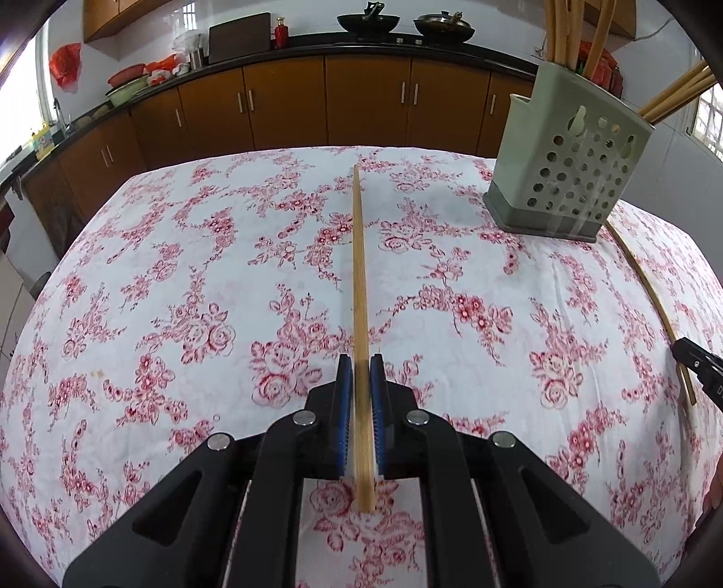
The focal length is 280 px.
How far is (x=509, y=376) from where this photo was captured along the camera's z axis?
0.128m

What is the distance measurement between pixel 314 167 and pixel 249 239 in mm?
114

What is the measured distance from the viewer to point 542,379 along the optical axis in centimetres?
12.6

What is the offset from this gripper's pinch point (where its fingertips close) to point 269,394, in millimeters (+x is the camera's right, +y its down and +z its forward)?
(-43, 13, -8)

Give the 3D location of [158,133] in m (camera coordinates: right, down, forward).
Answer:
(-1.130, -0.898, 1.054)

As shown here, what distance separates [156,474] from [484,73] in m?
1.532

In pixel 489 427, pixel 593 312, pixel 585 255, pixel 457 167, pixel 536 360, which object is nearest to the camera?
pixel 489 427

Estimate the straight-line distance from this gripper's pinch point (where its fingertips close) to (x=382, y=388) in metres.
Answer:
0.041

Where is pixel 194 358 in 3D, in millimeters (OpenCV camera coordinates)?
(-91, 36, 130)

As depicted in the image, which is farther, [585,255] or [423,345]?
[585,255]

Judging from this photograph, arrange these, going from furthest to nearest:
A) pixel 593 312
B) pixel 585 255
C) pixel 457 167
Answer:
pixel 457 167 → pixel 585 255 → pixel 593 312

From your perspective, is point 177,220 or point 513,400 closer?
point 513,400

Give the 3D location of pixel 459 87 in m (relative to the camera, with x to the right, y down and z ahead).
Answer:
(0.458, -0.956, 0.976)

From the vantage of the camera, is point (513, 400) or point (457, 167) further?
point (457, 167)

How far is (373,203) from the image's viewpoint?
221mm

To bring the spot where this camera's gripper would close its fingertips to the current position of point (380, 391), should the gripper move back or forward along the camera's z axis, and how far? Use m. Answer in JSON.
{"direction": "back", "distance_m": 0.042}

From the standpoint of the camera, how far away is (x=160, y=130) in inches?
41.07

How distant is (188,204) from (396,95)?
119.9 cm

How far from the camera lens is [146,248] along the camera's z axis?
0.189 m

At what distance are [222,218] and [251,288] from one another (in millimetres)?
93

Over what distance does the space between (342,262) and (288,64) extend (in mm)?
1272

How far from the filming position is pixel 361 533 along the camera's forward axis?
8.3cm

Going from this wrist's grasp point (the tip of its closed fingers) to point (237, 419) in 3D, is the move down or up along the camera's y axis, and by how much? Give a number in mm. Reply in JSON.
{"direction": "down", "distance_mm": 24}

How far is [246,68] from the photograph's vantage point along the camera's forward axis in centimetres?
88.5

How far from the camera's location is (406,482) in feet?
0.321

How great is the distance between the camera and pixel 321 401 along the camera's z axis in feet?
0.286

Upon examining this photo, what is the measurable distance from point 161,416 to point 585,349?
25.3cm
